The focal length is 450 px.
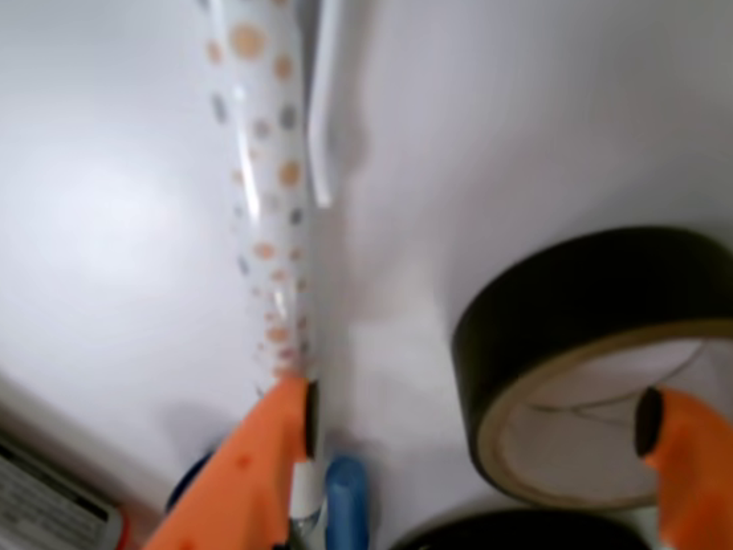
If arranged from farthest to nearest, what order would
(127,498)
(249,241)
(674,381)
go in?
(127,498) > (674,381) > (249,241)

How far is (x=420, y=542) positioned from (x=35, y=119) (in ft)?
0.41

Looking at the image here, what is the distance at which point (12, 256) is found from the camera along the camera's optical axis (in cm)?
6.7

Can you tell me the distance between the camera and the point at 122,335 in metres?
0.08

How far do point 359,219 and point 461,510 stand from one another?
3.48 inches

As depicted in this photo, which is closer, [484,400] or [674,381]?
[484,400]

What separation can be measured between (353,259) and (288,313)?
0.01 m

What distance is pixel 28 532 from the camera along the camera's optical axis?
0.289 feet

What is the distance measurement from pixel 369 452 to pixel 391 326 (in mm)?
38

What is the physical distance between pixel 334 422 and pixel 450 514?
0.159 ft

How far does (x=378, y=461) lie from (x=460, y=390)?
39 mm

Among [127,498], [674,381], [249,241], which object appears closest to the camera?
[249,241]

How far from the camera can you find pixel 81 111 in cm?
5.4

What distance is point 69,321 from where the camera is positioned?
75mm

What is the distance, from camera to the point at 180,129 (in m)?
0.06

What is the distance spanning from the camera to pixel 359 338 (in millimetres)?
76

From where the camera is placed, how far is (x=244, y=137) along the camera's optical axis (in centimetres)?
4.6

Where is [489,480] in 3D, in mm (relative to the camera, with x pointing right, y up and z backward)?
(19, -32, -69)

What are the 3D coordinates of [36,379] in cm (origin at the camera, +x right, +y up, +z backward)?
(-6.2, -2.0, -8.4)

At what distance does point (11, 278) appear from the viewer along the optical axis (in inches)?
2.75

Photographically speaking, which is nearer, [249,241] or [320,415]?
[249,241]

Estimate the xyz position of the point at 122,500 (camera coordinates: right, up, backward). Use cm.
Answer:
(-6.1, -5.6, -11.2)

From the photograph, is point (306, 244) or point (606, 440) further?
point (606, 440)
